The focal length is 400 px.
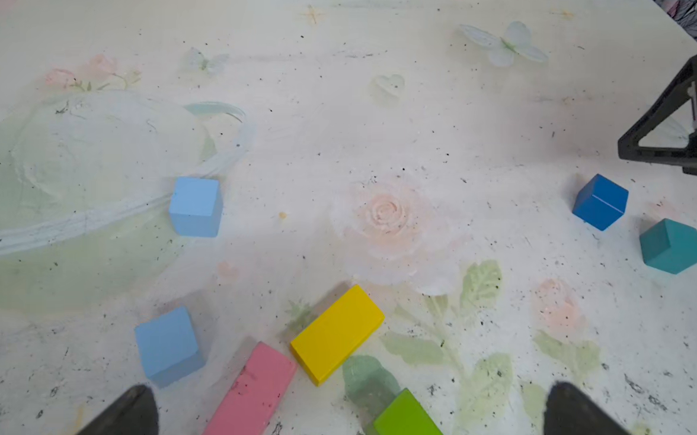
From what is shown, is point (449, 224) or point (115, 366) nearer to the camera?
point (115, 366)

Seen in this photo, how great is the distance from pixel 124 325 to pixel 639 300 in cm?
39.6

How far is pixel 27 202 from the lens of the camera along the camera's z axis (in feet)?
0.98

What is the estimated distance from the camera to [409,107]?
1.352 feet

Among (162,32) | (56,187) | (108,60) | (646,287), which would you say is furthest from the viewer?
(162,32)

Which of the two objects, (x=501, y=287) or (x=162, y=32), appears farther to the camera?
(x=162, y=32)

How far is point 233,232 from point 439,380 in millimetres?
181

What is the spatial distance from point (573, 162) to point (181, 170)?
380 mm

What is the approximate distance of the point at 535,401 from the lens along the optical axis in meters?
0.29

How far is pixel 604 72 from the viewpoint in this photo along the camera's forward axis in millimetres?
500

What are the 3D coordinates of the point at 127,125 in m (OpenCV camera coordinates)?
(-0.193, -0.076, 0.347)

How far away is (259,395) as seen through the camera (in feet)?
0.82

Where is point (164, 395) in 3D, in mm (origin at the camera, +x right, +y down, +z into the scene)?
(-112, 100, 255)

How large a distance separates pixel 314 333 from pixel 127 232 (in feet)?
0.51

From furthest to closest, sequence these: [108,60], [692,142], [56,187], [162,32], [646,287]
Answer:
[162,32] → [108,60] → [646,287] → [56,187] → [692,142]

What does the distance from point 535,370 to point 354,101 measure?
273 millimetres

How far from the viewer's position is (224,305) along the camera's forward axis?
0.29m

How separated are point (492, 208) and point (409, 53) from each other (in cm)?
20.6

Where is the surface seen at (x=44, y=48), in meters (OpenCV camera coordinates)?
(-0.293, -0.154, 0.377)

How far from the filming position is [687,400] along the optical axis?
0.30 m

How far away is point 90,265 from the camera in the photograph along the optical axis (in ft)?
0.94

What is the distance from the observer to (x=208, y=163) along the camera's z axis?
0.34m

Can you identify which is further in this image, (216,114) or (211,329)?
(216,114)
